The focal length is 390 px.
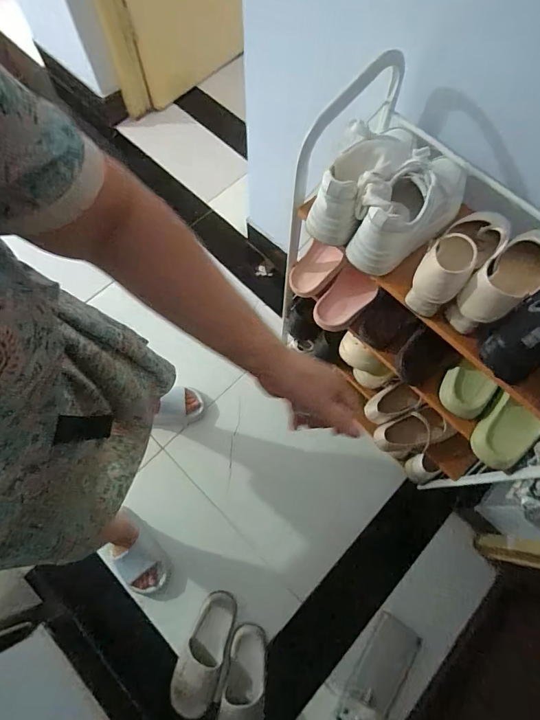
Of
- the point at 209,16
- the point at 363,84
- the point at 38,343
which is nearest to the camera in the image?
the point at 38,343

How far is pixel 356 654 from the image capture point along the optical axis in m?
1.088

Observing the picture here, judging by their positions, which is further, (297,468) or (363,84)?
(297,468)

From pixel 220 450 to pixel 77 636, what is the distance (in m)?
0.599

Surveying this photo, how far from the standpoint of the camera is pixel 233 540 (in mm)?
1187

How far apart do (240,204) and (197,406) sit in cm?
83.7

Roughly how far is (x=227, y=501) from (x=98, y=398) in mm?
783

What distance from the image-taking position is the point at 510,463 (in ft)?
2.339

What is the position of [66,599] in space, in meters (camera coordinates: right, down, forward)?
(-0.549, 0.648, 1.060)

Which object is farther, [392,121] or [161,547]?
[161,547]

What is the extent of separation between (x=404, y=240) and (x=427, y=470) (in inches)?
29.97

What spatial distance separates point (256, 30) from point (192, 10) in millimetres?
692

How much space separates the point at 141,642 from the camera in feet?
3.411

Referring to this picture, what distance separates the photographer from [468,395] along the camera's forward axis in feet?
2.488

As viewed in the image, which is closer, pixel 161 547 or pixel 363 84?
pixel 363 84

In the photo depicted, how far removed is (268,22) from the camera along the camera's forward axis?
93.0 cm

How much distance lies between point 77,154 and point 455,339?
550 millimetres

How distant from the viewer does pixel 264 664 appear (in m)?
1.019

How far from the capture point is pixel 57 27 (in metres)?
1.360

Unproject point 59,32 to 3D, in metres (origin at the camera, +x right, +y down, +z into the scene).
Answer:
(-0.737, -1.145, 1.371)

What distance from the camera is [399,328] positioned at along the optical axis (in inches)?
31.42

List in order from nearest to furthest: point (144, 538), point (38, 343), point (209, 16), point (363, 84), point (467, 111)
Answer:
point (38, 343) < point (363, 84) < point (467, 111) < point (144, 538) < point (209, 16)

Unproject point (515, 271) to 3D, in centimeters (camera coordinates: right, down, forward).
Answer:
(39.7, -14.3, 63.3)
